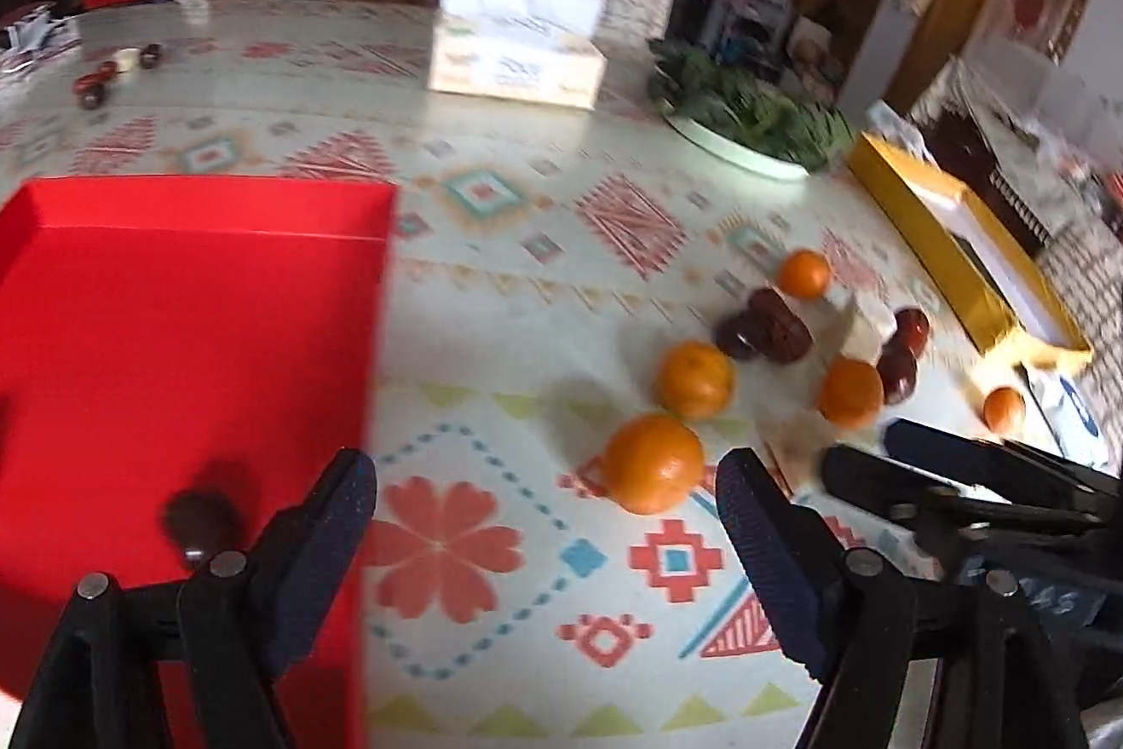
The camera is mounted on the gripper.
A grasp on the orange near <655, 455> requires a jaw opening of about three centimetres.
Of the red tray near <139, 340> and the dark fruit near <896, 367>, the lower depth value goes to the red tray.
